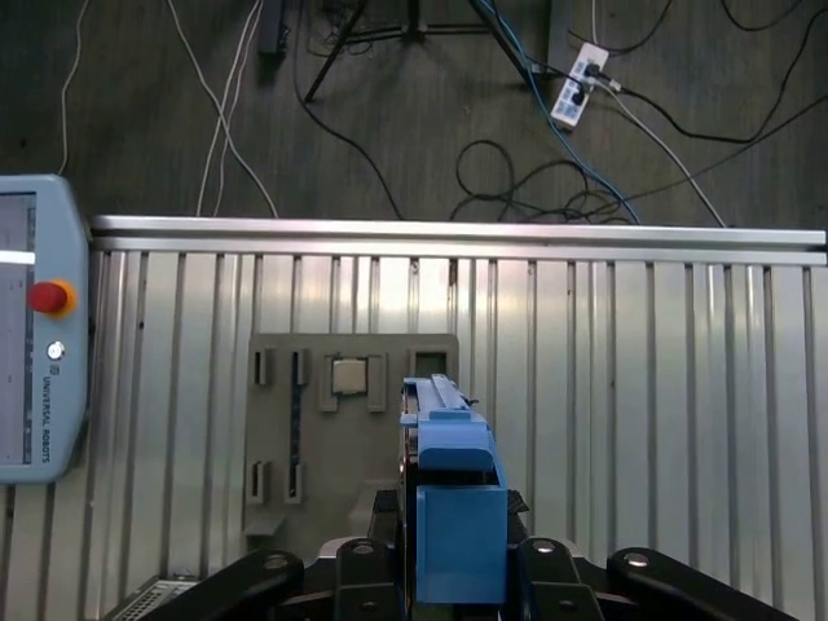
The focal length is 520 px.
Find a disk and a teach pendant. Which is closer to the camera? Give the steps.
Disk: at (446, 435), depth ≈ 12.4 cm
Teach pendant: at (39, 337), depth ≈ 48.3 cm
Comparison: 12.4 < 48.3
Answer: disk
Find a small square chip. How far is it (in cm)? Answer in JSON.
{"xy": [346, 375], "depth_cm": 49.5}
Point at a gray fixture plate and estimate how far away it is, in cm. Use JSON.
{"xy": [348, 478], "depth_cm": 49.6}
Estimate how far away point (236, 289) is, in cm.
52.5
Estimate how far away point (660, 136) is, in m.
1.390
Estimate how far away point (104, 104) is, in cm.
143.1
